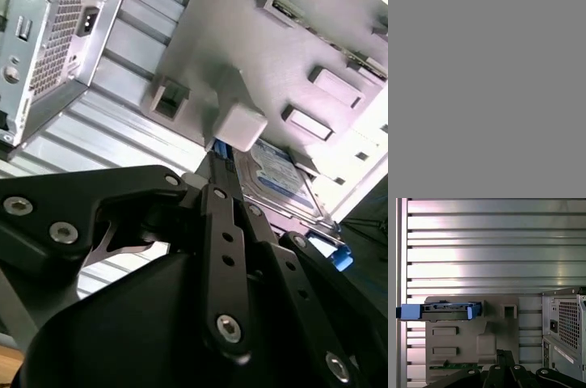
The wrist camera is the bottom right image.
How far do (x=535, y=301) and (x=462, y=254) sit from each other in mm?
209

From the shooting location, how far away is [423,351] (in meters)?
0.372

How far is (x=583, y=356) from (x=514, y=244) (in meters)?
0.278

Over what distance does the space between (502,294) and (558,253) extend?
0.170m

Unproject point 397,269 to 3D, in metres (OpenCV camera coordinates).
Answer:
(-0.225, -0.058, 0.381)

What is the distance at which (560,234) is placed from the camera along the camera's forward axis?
379 millimetres

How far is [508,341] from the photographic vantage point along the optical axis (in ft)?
1.196

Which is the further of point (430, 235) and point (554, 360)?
point (430, 235)

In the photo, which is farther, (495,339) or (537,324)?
(537,324)

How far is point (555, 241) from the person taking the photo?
378 millimetres

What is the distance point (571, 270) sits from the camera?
375 mm

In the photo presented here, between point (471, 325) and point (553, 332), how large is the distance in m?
0.182

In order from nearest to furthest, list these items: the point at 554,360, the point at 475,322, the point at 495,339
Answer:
the point at 495,339 < the point at 554,360 < the point at 475,322

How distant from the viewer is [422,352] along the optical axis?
0.372 meters

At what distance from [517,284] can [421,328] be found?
252 millimetres

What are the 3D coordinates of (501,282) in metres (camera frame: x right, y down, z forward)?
(0.024, -0.025, 0.376)

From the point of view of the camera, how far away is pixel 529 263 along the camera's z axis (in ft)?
1.237

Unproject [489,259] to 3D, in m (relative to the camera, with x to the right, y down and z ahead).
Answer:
(-0.004, -0.080, 0.379)

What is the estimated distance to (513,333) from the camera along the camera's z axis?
365mm

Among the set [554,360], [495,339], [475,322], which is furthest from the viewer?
[475,322]

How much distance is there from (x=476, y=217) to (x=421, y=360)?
0.367 metres

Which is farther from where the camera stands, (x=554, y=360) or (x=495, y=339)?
(x=554, y=360)

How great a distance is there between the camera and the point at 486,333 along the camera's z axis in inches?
9.52
